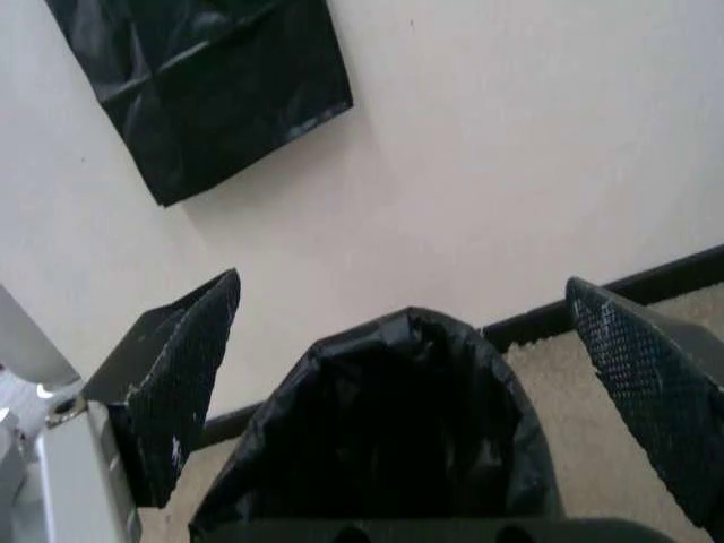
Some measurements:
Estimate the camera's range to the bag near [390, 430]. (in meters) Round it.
It's about 0.39 meters away.

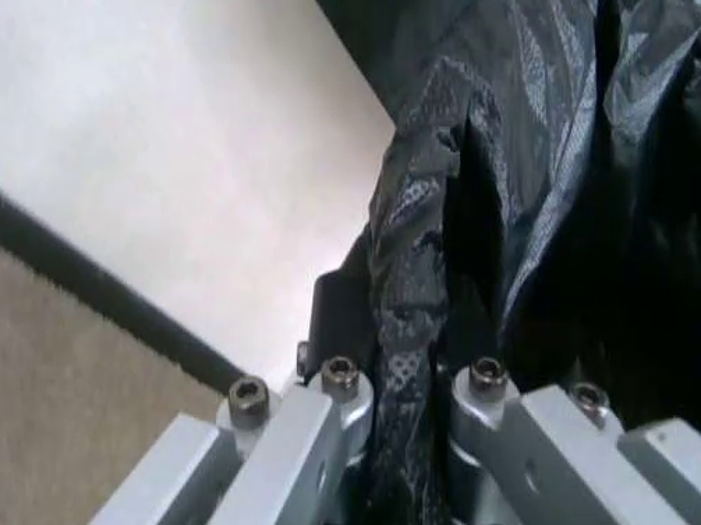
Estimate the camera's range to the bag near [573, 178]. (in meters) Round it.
It's about 0.14 meters away.

